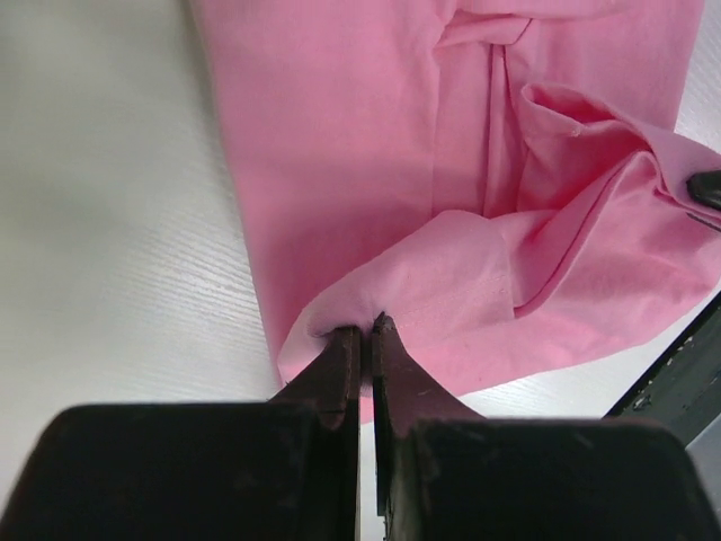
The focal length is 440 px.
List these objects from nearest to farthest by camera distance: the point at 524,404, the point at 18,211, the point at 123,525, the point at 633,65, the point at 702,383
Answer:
the point at 123,525, the point at 18,211, the point at 633,65, the point at 524,404, the point at 702,383

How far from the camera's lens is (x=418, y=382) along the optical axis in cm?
8.8

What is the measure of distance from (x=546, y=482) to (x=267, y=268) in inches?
7.44

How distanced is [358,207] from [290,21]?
80mm

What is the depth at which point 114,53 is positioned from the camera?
0.513 ft

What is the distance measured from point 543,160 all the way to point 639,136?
39mm

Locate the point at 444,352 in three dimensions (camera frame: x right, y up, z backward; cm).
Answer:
(4.4, -4.6, -24.9)

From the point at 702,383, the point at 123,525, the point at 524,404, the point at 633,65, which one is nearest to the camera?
the point at 123,525

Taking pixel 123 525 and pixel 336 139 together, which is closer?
pixel 123 525

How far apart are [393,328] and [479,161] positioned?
0.118 m

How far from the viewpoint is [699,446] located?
1.450ft

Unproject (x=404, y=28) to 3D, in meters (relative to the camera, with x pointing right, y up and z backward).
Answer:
(0.016, 0.098, -0.176)

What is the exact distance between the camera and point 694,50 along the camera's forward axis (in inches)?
8.63

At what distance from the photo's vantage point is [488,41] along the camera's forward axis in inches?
7.36

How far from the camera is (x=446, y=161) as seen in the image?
209 mm

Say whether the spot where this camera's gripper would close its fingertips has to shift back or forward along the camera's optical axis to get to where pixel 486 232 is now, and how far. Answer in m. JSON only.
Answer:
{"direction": "forward", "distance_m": 0.027}

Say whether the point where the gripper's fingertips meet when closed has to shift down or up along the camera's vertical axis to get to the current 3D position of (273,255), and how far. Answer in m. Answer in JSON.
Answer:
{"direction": "up", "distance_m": 0.027}

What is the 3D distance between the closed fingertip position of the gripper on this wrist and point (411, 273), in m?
0.024

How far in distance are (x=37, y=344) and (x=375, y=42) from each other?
20.0 cm

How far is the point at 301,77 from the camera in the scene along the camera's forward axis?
0.571ft

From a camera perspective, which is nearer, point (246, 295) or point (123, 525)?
point (123, 525)

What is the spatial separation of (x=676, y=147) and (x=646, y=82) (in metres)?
0.054

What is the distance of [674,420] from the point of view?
15.85 inches

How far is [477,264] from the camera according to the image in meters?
0.164

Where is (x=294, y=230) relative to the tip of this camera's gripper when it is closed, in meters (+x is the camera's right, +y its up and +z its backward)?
(-0.034, 0.038, -0.053)

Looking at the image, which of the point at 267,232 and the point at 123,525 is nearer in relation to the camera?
the point at 123,525

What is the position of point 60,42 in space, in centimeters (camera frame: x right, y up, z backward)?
(-10.6, 7.9, -15.1)
